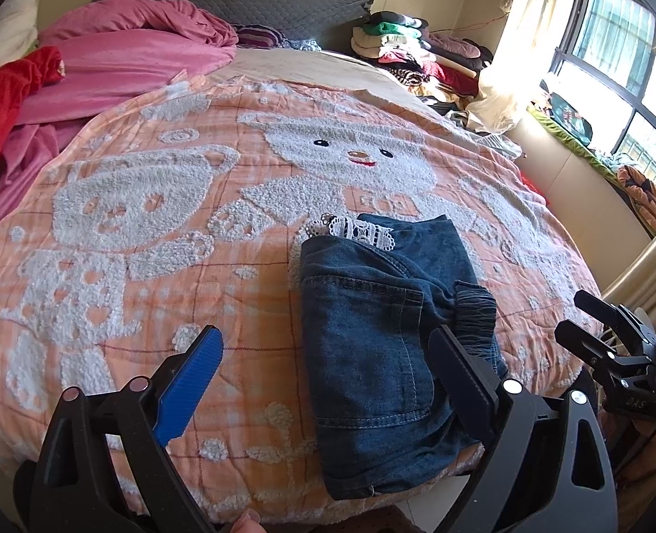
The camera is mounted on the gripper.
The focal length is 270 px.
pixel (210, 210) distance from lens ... 10.4 inches.
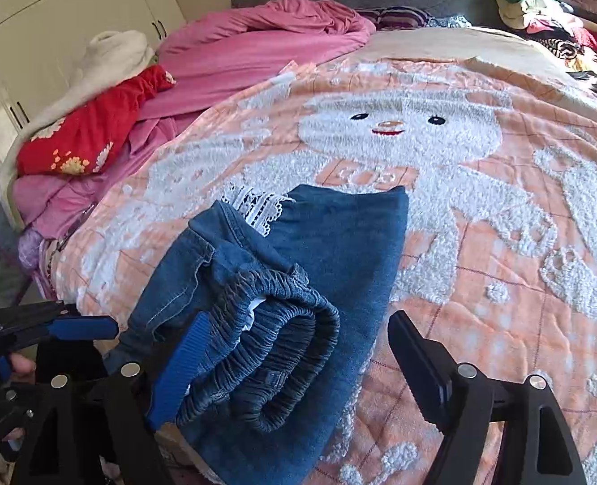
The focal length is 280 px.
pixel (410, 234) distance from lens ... 7.9 inches.
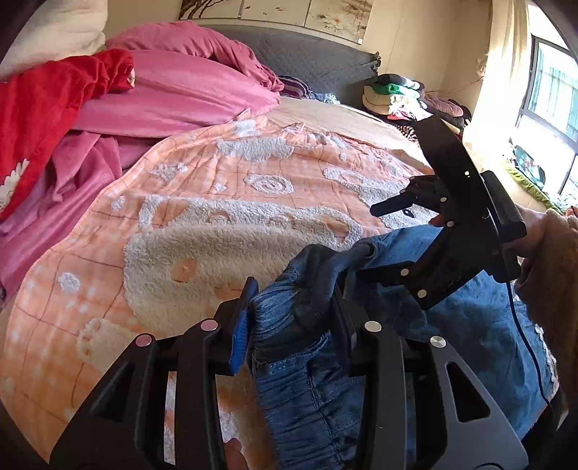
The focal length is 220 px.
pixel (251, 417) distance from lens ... 4.1 inches.
